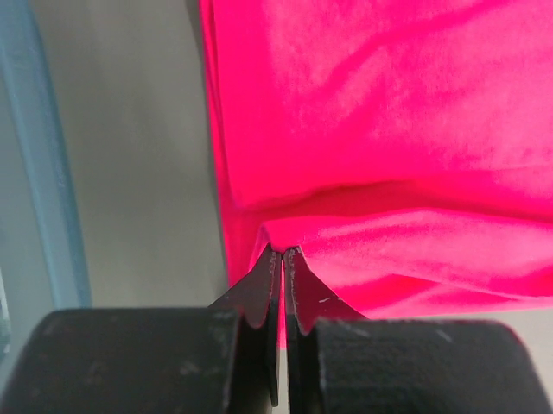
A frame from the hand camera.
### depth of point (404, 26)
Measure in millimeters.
179

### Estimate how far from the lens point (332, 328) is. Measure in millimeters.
33

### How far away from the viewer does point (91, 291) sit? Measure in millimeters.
198

